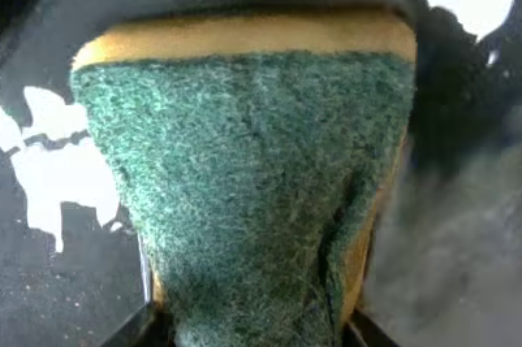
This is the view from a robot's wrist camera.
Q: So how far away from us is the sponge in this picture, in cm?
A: 6.9
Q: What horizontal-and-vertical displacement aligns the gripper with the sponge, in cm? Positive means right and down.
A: (+0.0, -5.2)
